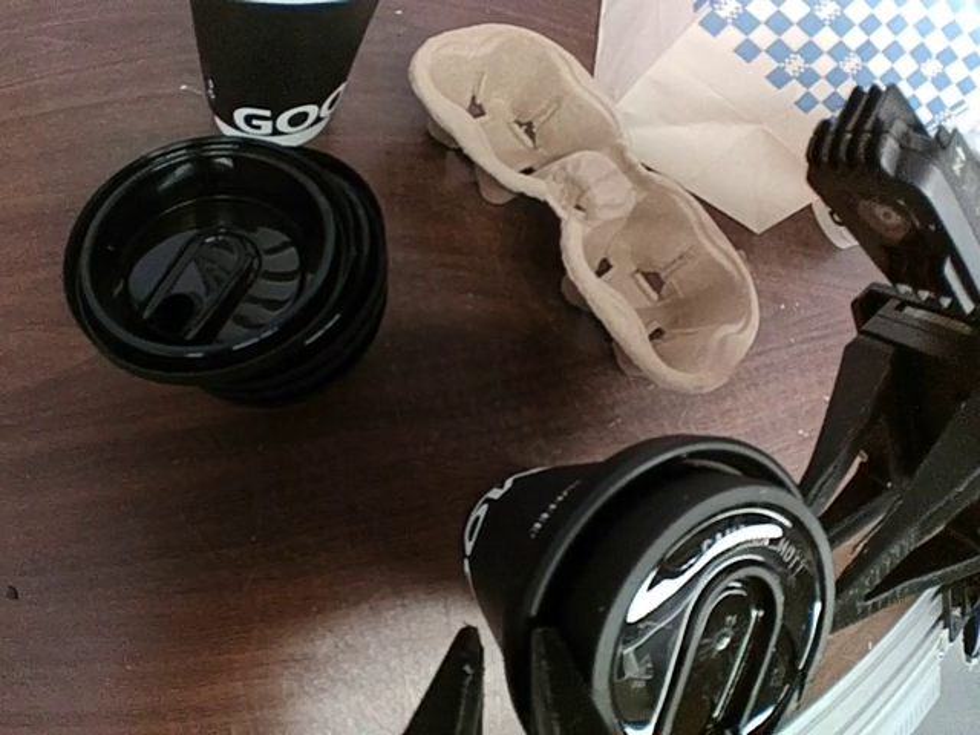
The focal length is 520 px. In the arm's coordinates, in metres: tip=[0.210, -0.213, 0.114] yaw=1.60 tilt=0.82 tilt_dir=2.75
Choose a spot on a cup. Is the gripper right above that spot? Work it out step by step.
Cup: at (277, 57)
Going straight down, the gripper lands at: (509, 650)
Offset right in the image ≈ -0.078 m
Offset up in the image ≈ 0.182 m
Image right, in the arm's axes = (cos(yaw), sin(yaw)) = (cos(1.60), sin(1.60)) = (-0.029, 1.000)
Image up, in the arm's axes = (-sin(yaw), cos(yaw)) = (-1.000, -0.029)
Move = offset right * image right + offset up * image up = -0.078 * (-0.029, 1.000) + 0.182 * (-1.000, -0.029) = (-0.180, -0.083) m
Target = tip + move = (0.210, -0.213) + (-0.180, -0.083) = (0.030, -0.296) m
Distance to move = sqrt((-0.180)^2 + (-0.083)^2) = 0.198 m
Lined up (within 0.02 m)? 0.198 >= 0.02, so no
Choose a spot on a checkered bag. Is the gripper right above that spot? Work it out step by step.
Checkered bag: at (723, 84)
Going straight down, the gripper lands at: (509, 650)
Offset right in the image ≈ 0.132 m
Offset up in the image ≈ 0.246 m
Image right, in the arm's axes = (cos(yaw), sin(yaw)) = (cos(1.60), sin(1.60)) = (-0.029, 1.000)
Image up, in the arm's axes = (-sin(yaw), cos(yaw)) = (-1.000, -0.029)
Move = offset right * image right + offset up * image up = 0.132 * (-0.029, 1.000) + 0.246 * (-1.000, -0.029) = (-0.250, 0.125) m
Target = tip + move = (0.210, -0.213) + (-0.250, 0.125) = (-0.040, -0.088) m
Distance to move = sqrt((-0.250)^2 + 0.125^2) = 0.280 m
Lined up (within 0.02 m)? 0.280 >= 0.02, so no
